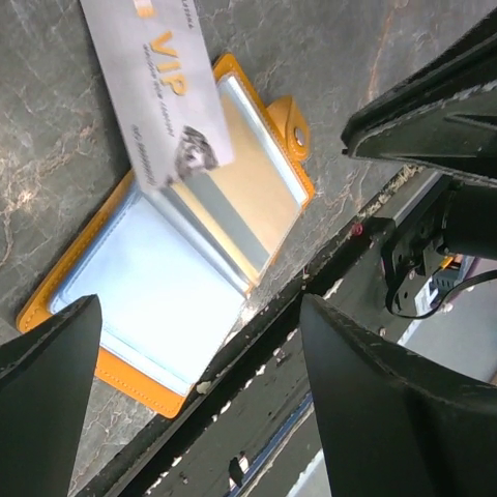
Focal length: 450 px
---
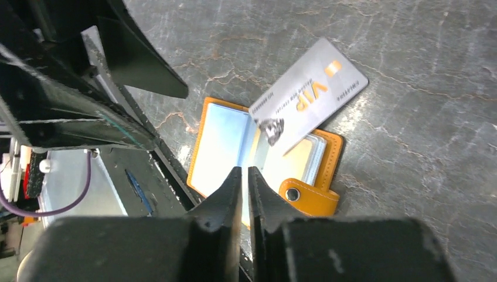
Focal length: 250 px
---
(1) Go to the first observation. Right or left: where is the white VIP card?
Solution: left
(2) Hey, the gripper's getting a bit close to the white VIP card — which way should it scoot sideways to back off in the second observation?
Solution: left
